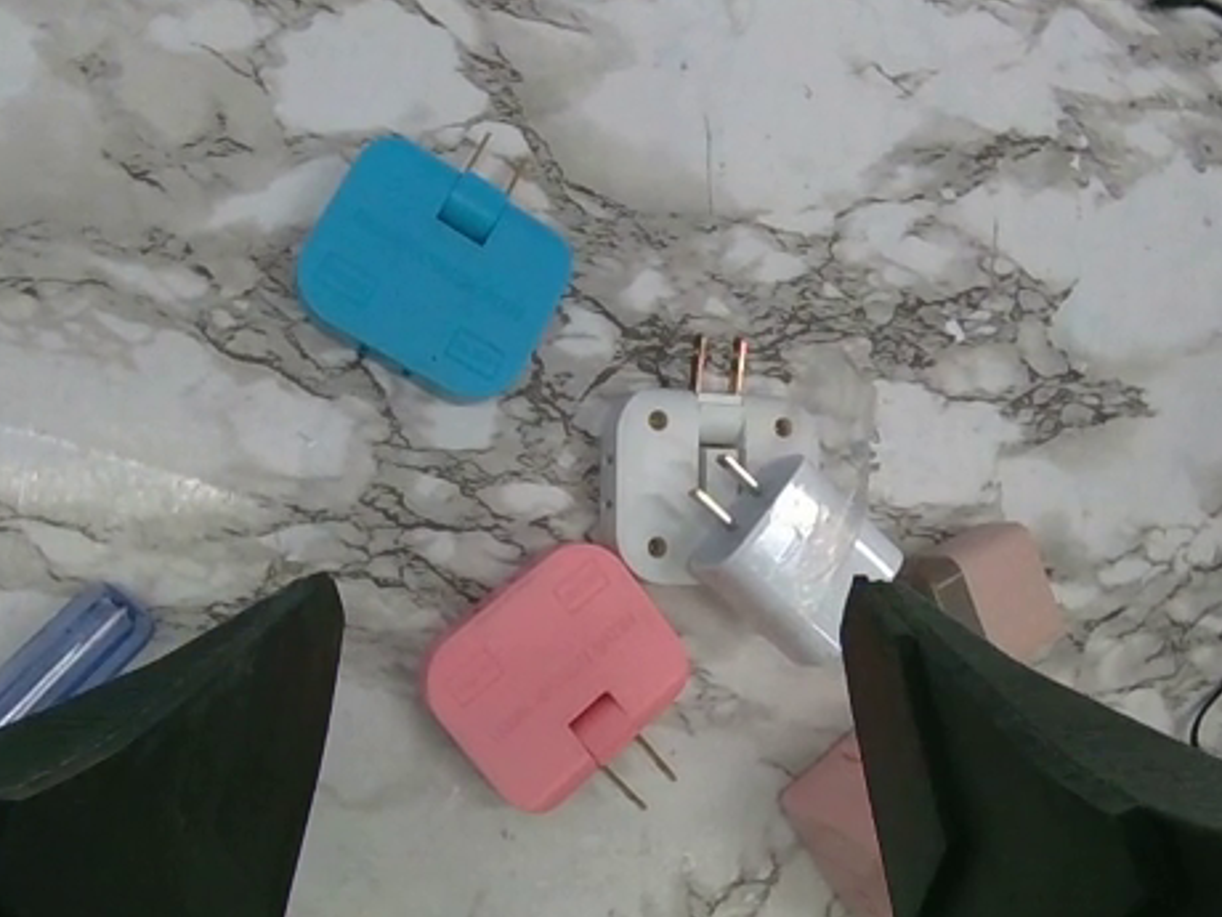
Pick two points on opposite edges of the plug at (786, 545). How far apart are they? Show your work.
Actual span ≈ 4.3 cm
Opposite edges: (733, 609), (836, 488)
Apparent span = sqrt((836 - 733)^2 + (609 - 488)^2) = 159 px
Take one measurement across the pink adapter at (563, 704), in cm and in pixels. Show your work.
Actual span ≈ 6.4 cm
Opposite edges: (480, 772), (666, 621)
Apparent span = sqrt((666 - 480)^2 + (772 - 621)^2) = 240 px
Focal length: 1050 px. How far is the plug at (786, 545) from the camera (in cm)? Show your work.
Depth = focal length * actual span / apparent span = 1050 * 4.3 / 159 = 28.4 cm
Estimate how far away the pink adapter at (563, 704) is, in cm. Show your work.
Depth = focal length * actual span / apparent span = 1050 * 6.4 / 240 = 28.0 cm
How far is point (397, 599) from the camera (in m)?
0.284
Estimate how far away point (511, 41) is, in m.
0.306
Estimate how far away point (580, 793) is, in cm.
29.9
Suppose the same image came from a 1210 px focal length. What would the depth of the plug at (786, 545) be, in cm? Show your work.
Depth = focal length * actual span / apparent span = 1210 * 4.3 / 159 = 32.7 cm
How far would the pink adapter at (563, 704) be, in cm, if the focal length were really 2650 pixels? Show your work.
Depth = focal length * actual span / apparent span = 2650 * 6.4 / 240 = 70.7 cm
